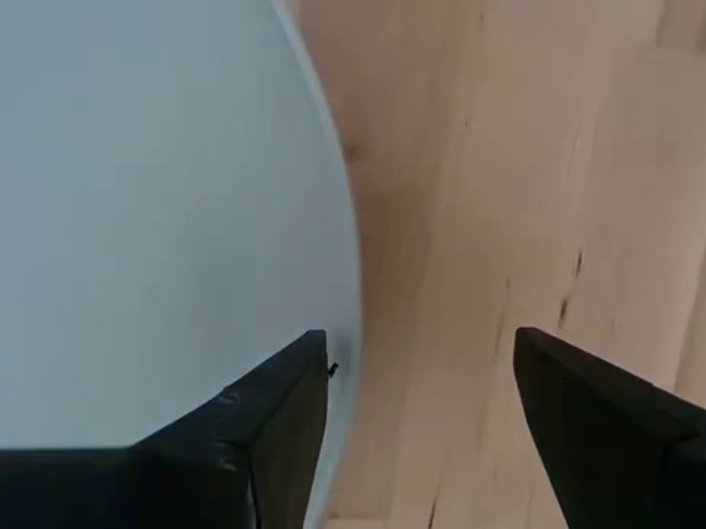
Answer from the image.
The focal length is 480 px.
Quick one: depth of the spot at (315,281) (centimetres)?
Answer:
12.8 centimetres.
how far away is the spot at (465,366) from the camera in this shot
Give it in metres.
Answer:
0.138 metres.
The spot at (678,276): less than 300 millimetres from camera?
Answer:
Yes.
